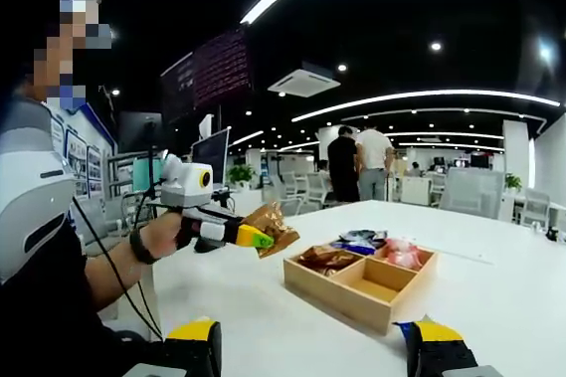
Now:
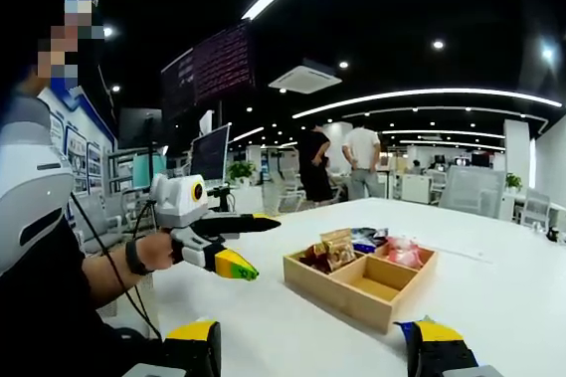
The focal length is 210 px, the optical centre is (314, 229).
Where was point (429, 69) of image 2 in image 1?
[427, 70]
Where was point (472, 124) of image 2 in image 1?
[471, 126]
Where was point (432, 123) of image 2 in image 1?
[431, 125]
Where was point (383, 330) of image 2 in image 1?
[382, 331]
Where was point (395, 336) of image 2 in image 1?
[394, 337]
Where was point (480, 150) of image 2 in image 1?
[480, 151]
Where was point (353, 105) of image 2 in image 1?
[352, 108]
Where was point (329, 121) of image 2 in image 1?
[328, 125]
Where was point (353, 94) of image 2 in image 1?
[352, 97]
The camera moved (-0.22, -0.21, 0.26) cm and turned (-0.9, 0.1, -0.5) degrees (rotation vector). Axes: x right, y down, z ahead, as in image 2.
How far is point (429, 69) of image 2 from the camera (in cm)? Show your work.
Same point in image 1: (427, 70)
Lens distortion: too large to triangulate
Estimated depth: about 235.3 cm
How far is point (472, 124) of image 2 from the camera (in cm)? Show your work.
Same point in image 1: (471, 126)
Lens distortion: too large to triangulate
Estimated depth: about 442.1 cm
